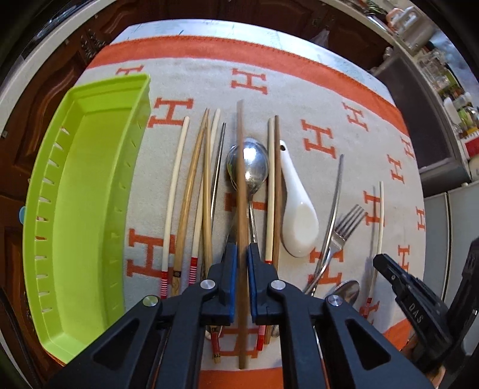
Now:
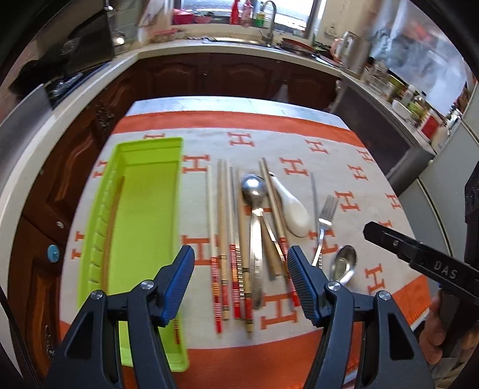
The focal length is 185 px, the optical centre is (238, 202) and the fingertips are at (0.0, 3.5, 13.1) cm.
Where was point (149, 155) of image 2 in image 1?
[106, 101]
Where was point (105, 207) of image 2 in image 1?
[48, 182]
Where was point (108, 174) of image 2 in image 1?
[54, 135]
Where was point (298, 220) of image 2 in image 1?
[299, 231]
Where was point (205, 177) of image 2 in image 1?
[178, 136]
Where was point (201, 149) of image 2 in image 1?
[185, 89]
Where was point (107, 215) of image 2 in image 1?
[51, 191]
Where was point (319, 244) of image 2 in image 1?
[320, 272]
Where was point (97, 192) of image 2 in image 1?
[38, 163]
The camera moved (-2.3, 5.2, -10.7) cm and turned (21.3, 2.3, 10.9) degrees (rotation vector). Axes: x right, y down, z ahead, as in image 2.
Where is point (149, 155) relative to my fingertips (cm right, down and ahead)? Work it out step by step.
Match in image 1: (106, 101)
Lens distortion: too large to triangulate
Depth by eye ≈ 27.6 cm
Right of the camera ≈ -14.8 cm
Down from the camera ≈ -7.9 cm
From the fingertips = (right, down, depth) - fingertips = (-14.8, -7.9, 27.6) - (0.0, 3.5, 13.1) = (-14.8, -11.4, 14.5) cm
Would closing now pinch that exact spot? no
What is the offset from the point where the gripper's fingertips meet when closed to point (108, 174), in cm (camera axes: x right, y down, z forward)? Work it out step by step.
Match in image 1: (54, 135)
Lens distortion: too large to triangulate
Depth by eye ≈ 22.0 cm
Right of the camera ≈ -19.0 cm
Down from the camera ≈ -4.1 cm
From the fingertips = (right, down, depth) - fingertips = (-19.0, -4.1, 22.0) - (0.0, 3.5, 13.1) = (-19.0, -7.6, 8.9) cm
Would closing now pinch that exact spot? no
